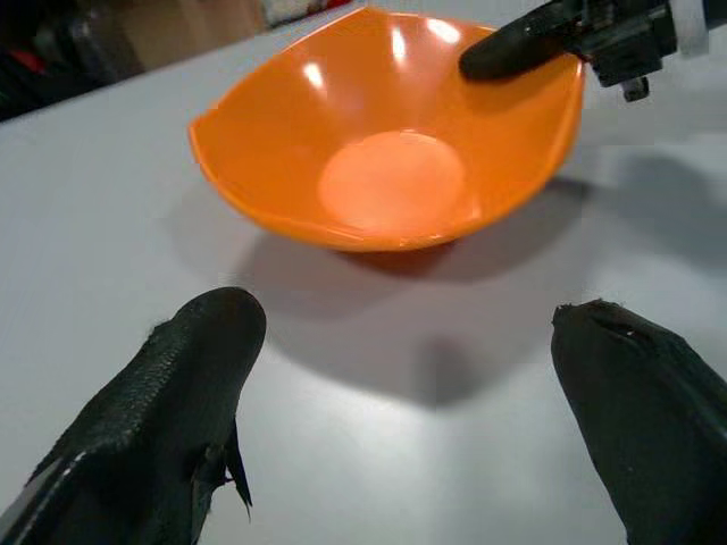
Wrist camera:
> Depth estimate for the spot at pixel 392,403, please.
21.0 centimetres.
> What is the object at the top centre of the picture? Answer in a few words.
An orange bowl
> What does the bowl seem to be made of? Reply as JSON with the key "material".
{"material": "plastic"}
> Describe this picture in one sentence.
An orange bowl is on a smooth white surface, with two dark gripper fingers in the foreground and another dark mechanical finger reaching over the bowl's rim.
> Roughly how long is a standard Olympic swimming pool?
An Olympic swimming pool is 50 metres long.
